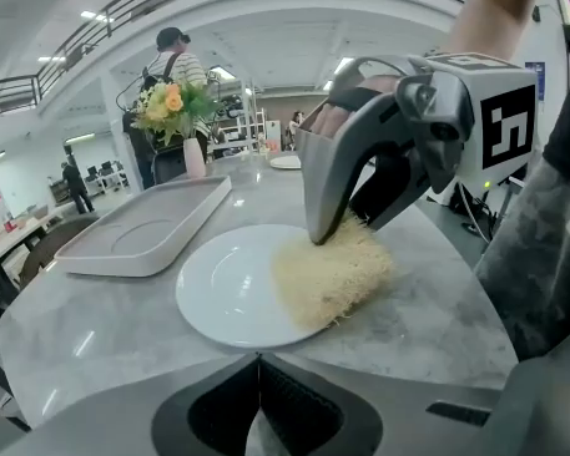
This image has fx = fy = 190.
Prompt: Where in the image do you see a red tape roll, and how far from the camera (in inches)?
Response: The camera can't see the red tape roll from here.

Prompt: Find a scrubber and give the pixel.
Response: (329,274)

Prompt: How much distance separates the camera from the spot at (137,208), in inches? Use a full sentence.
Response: The z-distance from the camera to the spot at (137,208) is 13.0 in.

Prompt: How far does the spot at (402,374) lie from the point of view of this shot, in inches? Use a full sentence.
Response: In this image, the depth of the spot at (402,374) is roughly 3.5 in.

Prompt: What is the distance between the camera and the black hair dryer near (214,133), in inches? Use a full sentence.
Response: The camera can't see the black hair dryer from here.

